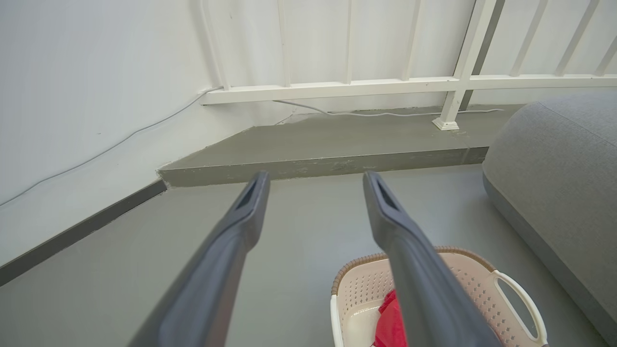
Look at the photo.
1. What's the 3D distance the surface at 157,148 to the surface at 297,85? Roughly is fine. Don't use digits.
eighteen inches
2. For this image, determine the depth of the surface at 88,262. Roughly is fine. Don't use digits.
twenty-two inches
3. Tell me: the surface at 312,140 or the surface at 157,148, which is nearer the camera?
the surface at 157,148
